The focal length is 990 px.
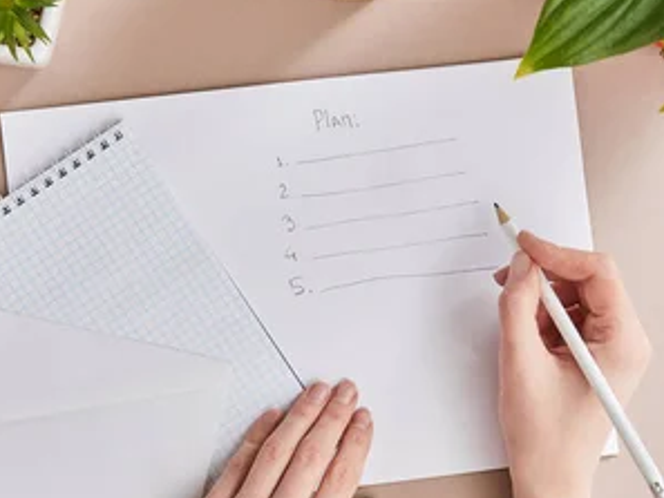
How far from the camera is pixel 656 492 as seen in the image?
0.73 meters

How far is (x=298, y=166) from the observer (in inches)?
29.9

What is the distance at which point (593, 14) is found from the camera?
50 centimetres

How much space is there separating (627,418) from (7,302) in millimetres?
468

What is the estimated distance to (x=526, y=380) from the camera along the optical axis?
737 millimetres

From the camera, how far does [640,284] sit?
0.79m

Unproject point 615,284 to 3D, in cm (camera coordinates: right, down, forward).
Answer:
(21, 3, 75)

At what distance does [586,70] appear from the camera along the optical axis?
78 centimetres

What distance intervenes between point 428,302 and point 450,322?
23mm

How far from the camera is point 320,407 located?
743 millimetres

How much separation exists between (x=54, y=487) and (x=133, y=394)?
0.09 metres

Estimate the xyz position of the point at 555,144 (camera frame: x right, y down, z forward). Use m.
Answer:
(0.17, -0.08, 0.78)

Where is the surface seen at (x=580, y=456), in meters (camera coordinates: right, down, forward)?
(0.19, 0.16, 0.74)

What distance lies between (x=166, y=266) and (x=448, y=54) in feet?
0.89

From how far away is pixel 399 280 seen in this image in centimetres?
76

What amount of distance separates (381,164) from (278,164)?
0.08 m

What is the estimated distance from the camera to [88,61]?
74 centimetres

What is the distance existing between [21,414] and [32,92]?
9.4 inches
